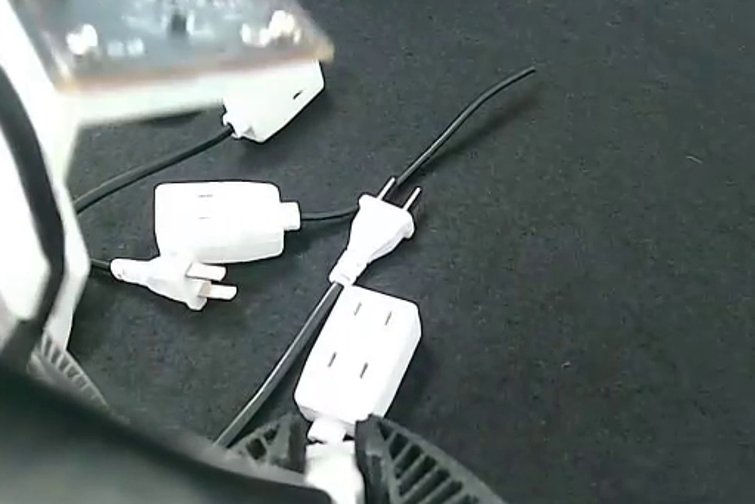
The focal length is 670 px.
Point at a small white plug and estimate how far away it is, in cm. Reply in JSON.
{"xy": [175, 278], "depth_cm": 25.5}
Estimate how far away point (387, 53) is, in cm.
33.5
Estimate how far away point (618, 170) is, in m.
0.282
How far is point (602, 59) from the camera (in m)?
0.317
